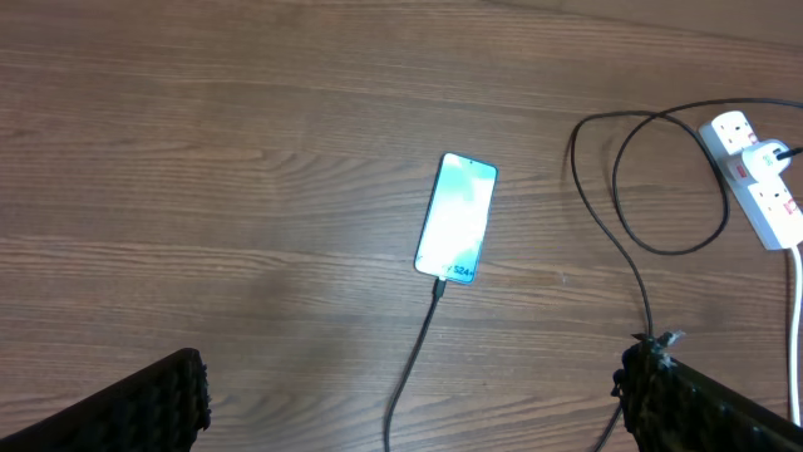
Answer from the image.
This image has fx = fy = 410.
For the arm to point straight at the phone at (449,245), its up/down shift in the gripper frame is 17.2 centimeters down.
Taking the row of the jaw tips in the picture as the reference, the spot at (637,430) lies below it.
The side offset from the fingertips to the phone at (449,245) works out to 5.8 centimeters to the right.
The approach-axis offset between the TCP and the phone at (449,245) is 37.4 centimeters.
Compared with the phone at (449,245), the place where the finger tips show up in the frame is lower.
